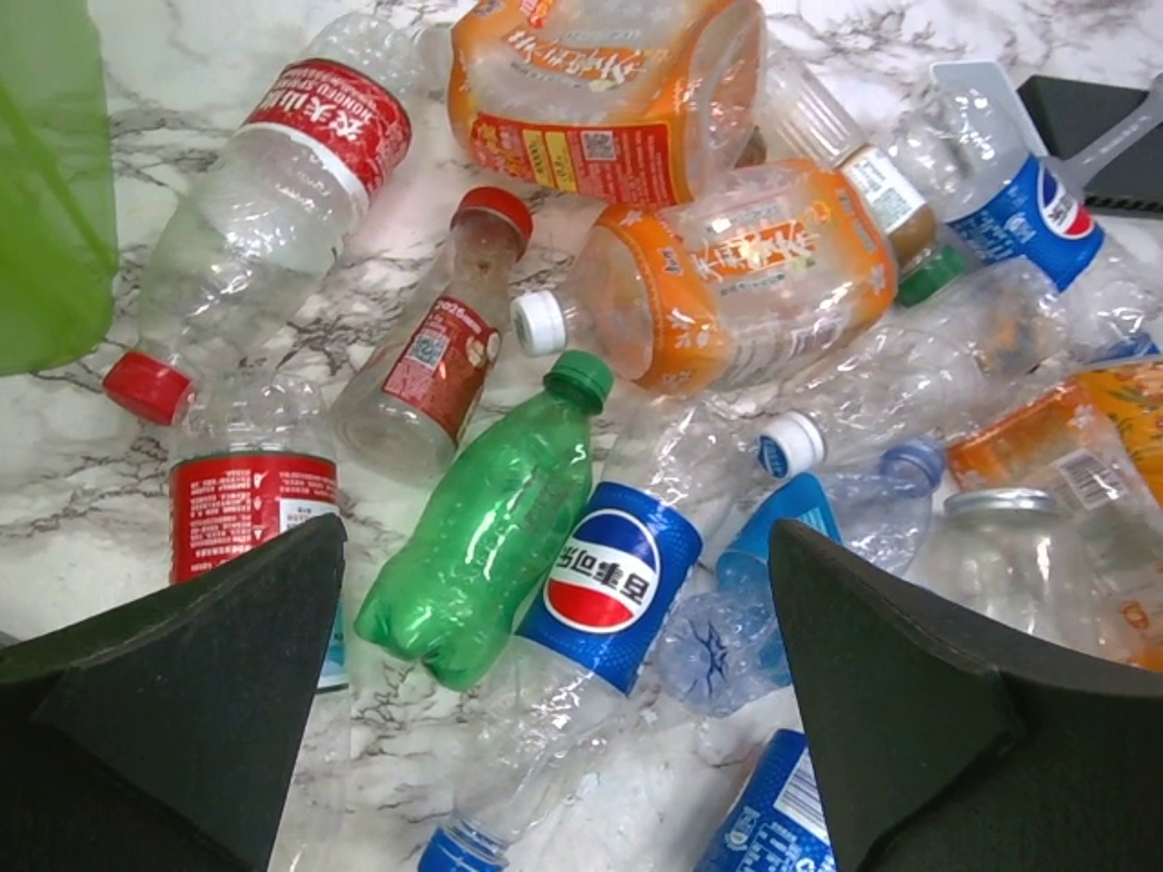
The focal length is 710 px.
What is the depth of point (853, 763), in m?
0.103
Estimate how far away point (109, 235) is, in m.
0.327
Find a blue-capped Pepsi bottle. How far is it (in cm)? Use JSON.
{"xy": [555, 691], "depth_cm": 27.9}
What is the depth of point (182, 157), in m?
0.362
